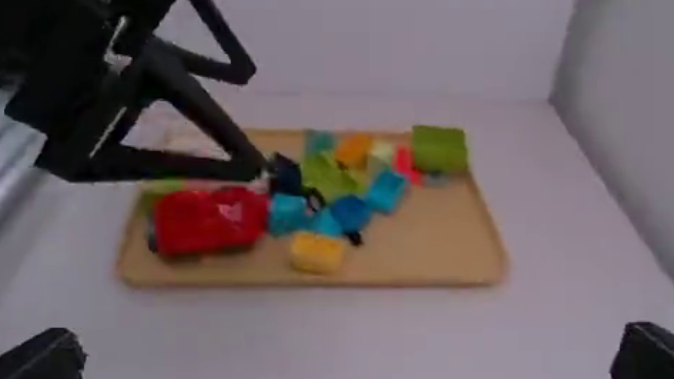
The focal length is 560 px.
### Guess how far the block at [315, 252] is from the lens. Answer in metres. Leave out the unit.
0.523

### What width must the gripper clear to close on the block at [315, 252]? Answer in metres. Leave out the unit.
0.049

